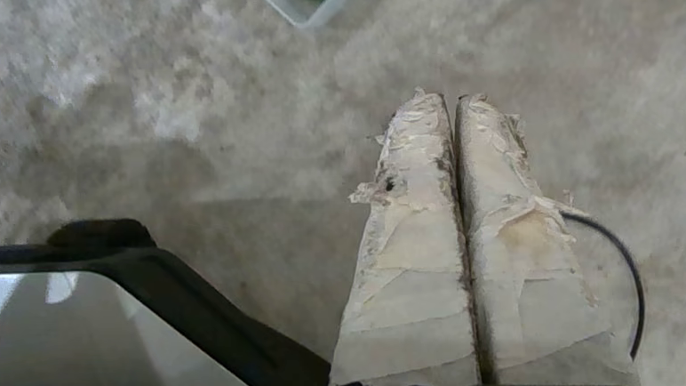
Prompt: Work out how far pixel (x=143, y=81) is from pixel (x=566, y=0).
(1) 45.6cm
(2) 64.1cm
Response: (1) 45.6cm

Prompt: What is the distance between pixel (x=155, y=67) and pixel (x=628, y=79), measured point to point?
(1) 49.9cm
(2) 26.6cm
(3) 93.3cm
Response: (1) 49.9cm

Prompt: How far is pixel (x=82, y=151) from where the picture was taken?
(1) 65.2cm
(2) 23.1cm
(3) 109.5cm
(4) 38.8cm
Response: (1) 65.2cm

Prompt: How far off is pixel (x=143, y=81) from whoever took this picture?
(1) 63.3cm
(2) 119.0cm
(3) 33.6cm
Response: (1) 63.3cm

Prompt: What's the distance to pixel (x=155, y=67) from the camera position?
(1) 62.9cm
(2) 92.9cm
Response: (1) 62.9cm

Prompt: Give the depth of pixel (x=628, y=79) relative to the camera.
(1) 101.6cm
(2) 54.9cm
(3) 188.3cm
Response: (2) 54.9cm

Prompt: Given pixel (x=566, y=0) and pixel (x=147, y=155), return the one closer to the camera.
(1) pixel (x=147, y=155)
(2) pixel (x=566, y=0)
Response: (2) pixel (x=566, y=0)

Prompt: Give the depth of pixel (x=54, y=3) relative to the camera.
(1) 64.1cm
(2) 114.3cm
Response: (1) 64.1cm

